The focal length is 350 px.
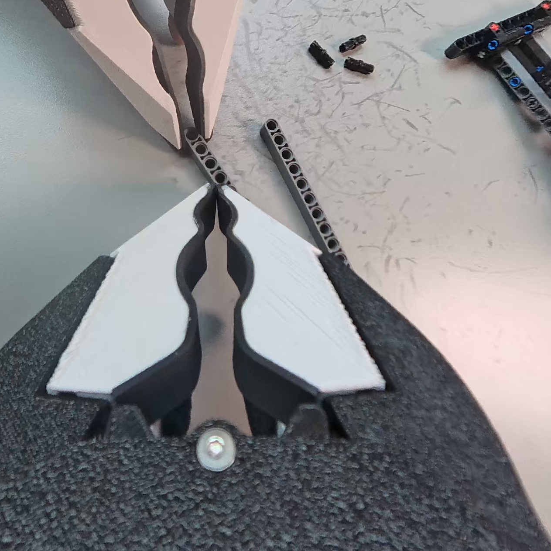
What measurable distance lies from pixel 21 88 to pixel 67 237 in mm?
70

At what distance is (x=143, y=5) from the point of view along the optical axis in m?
0.15

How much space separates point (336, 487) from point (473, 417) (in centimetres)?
3.0

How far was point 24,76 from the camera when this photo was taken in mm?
129

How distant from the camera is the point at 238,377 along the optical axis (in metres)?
0.08

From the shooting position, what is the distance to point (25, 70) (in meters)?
0.13

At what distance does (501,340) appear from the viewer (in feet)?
0.70

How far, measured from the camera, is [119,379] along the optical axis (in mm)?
65

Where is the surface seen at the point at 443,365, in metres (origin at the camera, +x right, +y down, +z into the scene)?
(0.031, 0.016, 0.078)

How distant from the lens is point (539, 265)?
22.6 cm

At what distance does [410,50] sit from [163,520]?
246mm

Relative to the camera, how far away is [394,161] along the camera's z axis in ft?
0.65

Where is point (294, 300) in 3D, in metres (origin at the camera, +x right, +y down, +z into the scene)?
(0.003, 0.005, 0.085)

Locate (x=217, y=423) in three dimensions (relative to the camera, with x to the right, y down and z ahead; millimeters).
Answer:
(-25, 57, 149)

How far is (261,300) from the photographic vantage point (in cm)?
8.5
